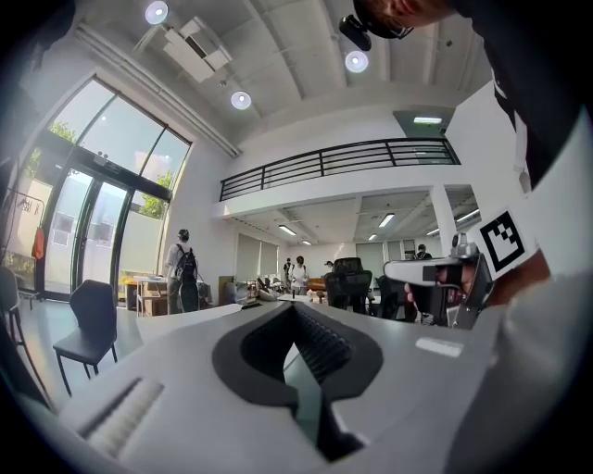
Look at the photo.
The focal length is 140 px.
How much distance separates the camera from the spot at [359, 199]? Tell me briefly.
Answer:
The distance from the camera to the spot at [359, 199] is 2848 mm.
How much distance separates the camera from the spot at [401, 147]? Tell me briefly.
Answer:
The distance from the camera to the spot at [401, 147] is 2402 mm.
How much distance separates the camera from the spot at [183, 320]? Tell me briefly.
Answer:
The distance from the camera to the spot at [183, 320] is 584 mm.
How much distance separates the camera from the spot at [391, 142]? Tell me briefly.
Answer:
The distance from the camera to the spot at [391, 142] is 2465 mm.
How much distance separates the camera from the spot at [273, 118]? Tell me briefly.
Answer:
The distance from the camera to the spot at [273, 118] is 3876 mm.
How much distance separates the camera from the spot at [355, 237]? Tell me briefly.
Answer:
The distance from the camera to the spot at [355, 237] is 6402 mm.
